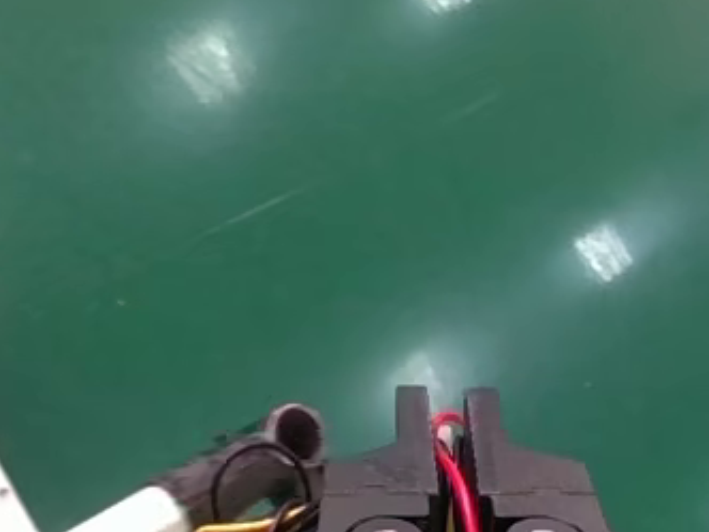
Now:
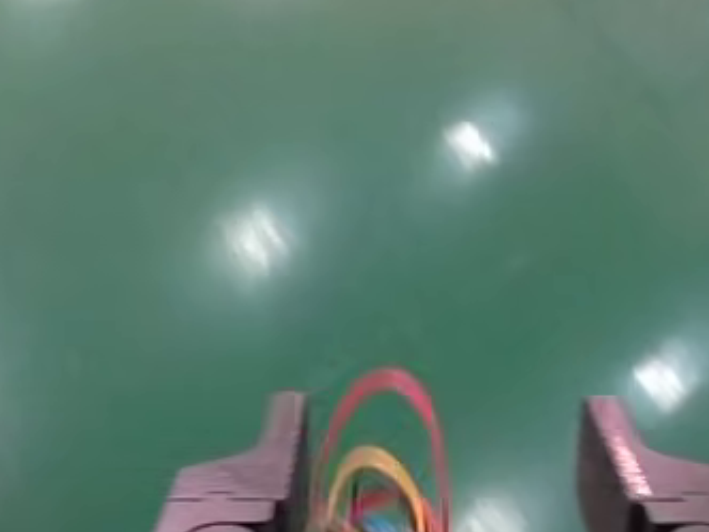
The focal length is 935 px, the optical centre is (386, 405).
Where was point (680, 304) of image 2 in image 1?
[642, 166]
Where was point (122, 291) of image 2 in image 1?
[80, 89]
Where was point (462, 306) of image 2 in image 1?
[427, 144]
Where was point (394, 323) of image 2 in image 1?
[358, 153]
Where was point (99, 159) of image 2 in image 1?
out of view
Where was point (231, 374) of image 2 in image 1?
[190, 188]
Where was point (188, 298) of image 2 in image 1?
[149, 103]
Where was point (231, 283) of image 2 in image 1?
[194, 92]
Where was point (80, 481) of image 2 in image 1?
[30, 281]
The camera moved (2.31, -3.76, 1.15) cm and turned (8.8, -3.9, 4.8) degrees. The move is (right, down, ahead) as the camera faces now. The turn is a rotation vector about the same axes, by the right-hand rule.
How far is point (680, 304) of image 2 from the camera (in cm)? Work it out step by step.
Match in image 1: (642, 166)
Lens distortion: small
With the camera's turn undone = (642, 166) rotated by (-8.8, 3.9, -4.8) degrees = (688, 288)
Shift in y = 288 - 304 = -16 px
Pixels from centre = 288 - 405 = -117 px
Depth = (focal length * move down - pixels from centre * move ahead) / shift = (935 * (-3.76) - (-117) * 1.15) / (-16) = (-3515.6 - (-134.55)) / (-16) = -3381.05 / (-16) = 211.3 cm
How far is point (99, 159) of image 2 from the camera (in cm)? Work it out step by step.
Match in image 1: out of view, so can't triangulate
Estimated depth ≈ 152.8 cm
